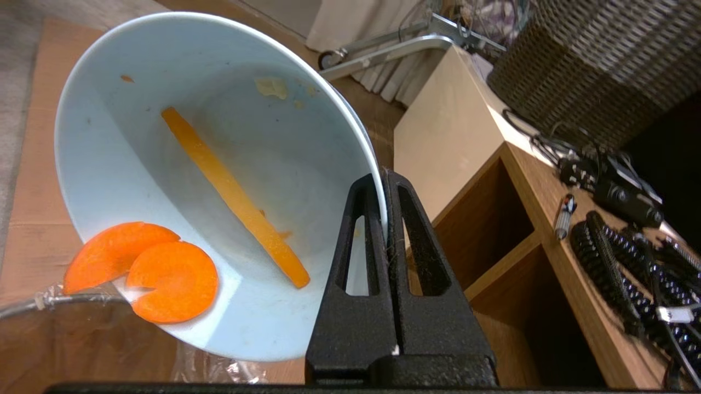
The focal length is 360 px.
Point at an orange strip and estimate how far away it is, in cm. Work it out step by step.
Position in the image: (235, 200)
Edges: (165, 109), (305, 285)
Size in pixels = sqrt((305 - 165)^2 + (285 - 109)^2) = 225 px
Real size ≈ 9.6 cm
Depth = focal length * real size / size in pixels = 360 * 9.6 / 225 = 15.4 cm
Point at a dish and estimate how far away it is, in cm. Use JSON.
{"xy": [208, 126], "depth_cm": 15.4}
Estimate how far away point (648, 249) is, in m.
0.351
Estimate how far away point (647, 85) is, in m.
0.533
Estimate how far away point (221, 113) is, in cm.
15.0
